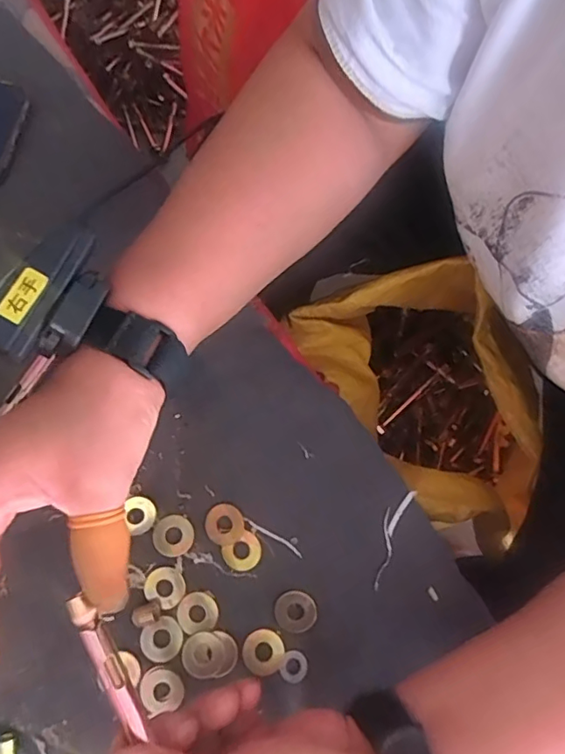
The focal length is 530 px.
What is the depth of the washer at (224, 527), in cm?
32.7
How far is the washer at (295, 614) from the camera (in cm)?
31.7
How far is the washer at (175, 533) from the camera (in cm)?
32.9
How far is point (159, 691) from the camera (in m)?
0.306
